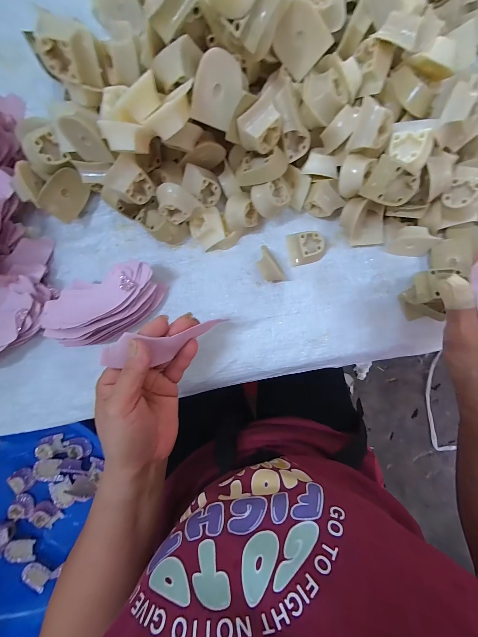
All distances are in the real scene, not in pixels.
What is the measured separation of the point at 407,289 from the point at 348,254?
0.290ft

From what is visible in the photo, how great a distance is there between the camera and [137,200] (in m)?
0.275

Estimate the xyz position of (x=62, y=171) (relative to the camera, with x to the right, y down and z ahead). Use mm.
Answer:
(-199, -166, 291)

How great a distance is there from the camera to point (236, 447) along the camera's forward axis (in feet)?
1.142

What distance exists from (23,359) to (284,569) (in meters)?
0.353

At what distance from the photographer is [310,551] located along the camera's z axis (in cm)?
17.7

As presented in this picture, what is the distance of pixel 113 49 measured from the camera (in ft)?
0.726

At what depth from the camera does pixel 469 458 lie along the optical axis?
0.855ft

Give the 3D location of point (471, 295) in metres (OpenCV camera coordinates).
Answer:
(0.195, -0.019, 0.215)

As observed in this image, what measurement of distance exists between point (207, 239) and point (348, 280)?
0.190 metres

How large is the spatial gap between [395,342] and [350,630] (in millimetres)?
281

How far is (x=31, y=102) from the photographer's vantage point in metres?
0.331

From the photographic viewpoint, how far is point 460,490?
0.907ft

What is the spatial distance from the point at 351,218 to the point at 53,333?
0.359m

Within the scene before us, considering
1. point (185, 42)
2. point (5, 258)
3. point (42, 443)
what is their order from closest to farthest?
point (185, 42)
point (5, 258)
point (42, 443)

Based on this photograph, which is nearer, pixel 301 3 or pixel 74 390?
pixel 301 3

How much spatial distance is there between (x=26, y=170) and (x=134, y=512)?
1.194 feet

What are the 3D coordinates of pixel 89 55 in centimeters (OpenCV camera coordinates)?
(-13.2, -23.2, 22.6)

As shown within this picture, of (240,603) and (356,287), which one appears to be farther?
(356,287)

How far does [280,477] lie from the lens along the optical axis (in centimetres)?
24.2

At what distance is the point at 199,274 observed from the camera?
33.5cm

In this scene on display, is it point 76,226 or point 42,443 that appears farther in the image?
point 42,443

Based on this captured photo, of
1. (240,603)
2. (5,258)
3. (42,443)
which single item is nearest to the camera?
(240,603)
